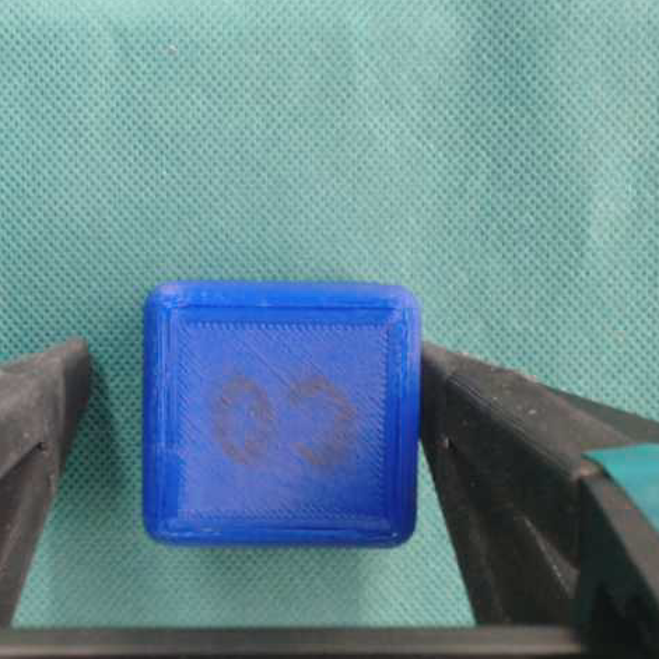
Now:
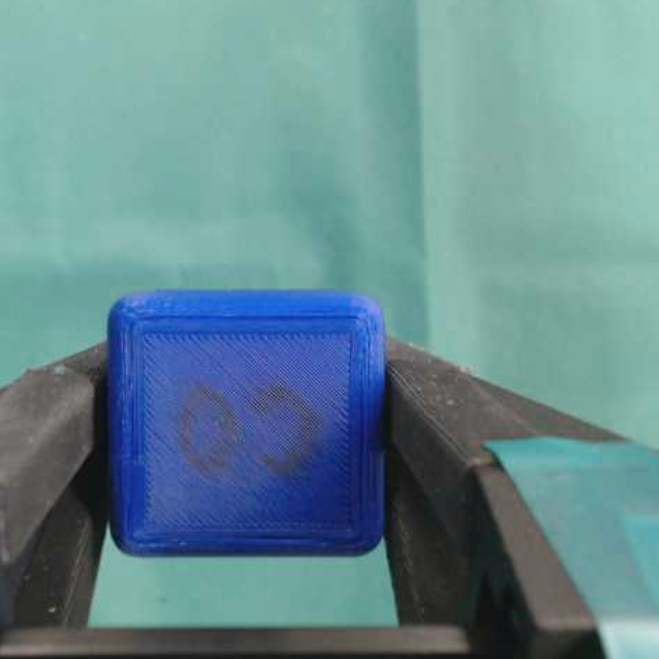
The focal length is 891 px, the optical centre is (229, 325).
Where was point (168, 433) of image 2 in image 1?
moved
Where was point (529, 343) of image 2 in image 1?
out of view
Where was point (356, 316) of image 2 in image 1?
moved
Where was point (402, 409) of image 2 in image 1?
on the gripper
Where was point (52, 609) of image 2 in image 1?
on the gripper
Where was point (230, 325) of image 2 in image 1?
moved
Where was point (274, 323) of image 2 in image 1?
moved
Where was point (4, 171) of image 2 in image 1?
out of view
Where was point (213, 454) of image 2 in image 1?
moved
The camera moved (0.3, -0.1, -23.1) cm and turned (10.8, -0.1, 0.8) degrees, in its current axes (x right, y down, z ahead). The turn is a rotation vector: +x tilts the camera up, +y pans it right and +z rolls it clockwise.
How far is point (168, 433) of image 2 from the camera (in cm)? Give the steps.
Match in image 1: it moved, so can't triangulate
Estimated depth ≈ 13.6 cm
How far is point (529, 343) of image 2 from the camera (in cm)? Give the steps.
Match in image 1: out of view, so can't triangulate
Estimated depth ≈ 40.0 cm
